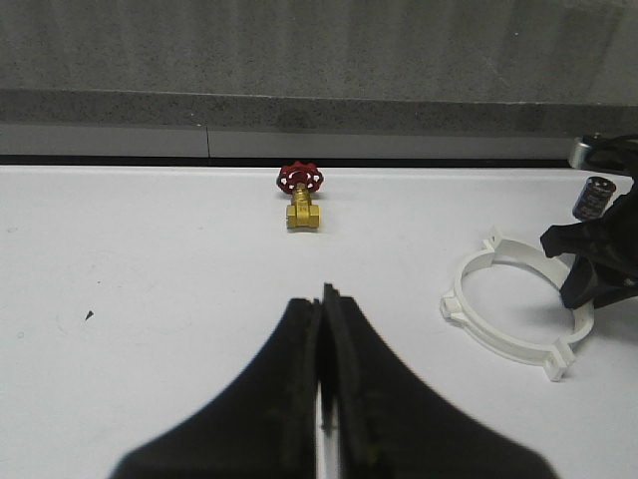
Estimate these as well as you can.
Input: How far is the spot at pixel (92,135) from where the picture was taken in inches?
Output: Approx. 22.4 inches.
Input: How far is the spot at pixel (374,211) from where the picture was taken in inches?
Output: Approx. 21.7 inches.
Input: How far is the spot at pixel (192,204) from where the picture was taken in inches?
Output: Approx. 21.3 inches.
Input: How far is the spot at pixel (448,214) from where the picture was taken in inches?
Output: Approx. 21.8 inches.
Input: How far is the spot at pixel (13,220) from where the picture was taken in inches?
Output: Approx. 19.7 inches.
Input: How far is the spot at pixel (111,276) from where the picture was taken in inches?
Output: Approx. 17.7 inches.
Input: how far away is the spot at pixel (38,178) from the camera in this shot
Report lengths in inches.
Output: Approx. 22.0 inches.
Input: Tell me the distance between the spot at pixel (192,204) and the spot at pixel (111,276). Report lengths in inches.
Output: Approx. 4.9 inches.
